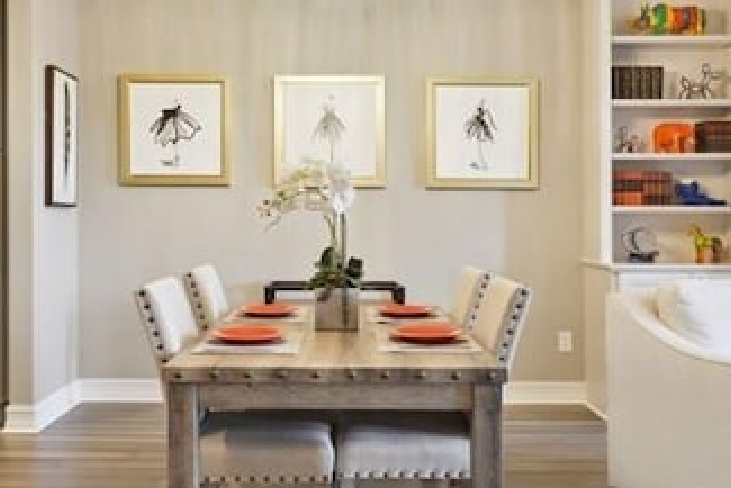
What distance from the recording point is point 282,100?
4.94 m

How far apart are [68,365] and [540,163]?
9.71 feet

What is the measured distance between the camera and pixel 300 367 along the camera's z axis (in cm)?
224

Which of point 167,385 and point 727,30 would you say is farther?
point 727,30

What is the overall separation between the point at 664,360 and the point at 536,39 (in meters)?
2.38

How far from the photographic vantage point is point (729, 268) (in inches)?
178

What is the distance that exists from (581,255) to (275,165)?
1.84 meters

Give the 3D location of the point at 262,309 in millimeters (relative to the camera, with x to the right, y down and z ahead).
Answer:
(-413, 256, 3402)

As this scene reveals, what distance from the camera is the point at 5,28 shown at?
430 centimetres

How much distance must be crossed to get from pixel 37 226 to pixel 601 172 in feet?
9.88

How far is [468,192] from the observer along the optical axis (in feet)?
16.5

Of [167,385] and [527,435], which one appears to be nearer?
[167,385]

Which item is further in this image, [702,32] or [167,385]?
[702,32]

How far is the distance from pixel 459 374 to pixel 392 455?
367 mm

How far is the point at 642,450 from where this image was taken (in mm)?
3334

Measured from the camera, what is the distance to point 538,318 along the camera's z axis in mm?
5056

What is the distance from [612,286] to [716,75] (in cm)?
147

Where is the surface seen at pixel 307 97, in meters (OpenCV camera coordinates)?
(-0.34, -0.85, 4.95)

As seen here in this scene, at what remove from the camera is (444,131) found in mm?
4984

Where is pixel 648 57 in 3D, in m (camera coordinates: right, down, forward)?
(1.63, -1.08, 5.01)

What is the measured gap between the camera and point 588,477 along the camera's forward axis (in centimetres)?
370
